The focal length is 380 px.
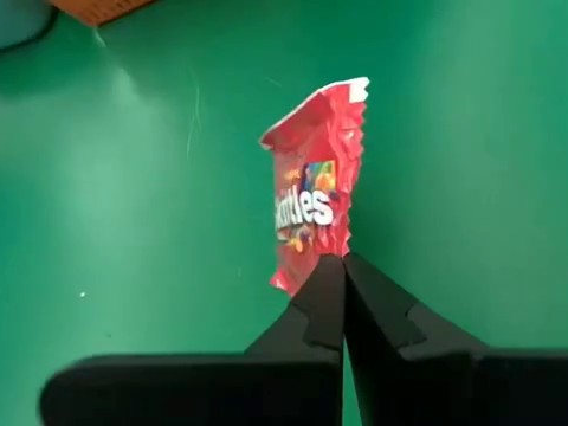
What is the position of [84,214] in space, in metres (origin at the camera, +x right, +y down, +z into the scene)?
(-0.123, 0.001, 0.240)

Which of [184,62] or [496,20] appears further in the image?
[184,62]

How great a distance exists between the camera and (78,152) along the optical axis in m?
0.26

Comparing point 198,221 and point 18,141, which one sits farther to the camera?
point 18,141

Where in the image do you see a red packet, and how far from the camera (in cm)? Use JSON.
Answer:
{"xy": [312, 195], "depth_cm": 12.1}

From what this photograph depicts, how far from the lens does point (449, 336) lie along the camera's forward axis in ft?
0.20

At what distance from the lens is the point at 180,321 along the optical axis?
192 millimetres

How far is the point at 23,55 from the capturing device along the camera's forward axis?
1.075ft

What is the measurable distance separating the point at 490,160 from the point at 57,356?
0.789 ft

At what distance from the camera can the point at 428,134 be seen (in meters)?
0.17

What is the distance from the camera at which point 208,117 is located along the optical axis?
0.750ft

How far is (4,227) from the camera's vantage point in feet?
0.87

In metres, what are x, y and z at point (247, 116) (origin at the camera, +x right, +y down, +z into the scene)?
(-0.020, -0.055, 0.218)

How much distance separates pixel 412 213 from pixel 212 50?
0.547ft

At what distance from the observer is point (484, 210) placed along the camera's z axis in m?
0.16

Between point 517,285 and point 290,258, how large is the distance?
0.290ft

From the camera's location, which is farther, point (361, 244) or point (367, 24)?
point (367, 24)

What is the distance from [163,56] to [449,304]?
234mm
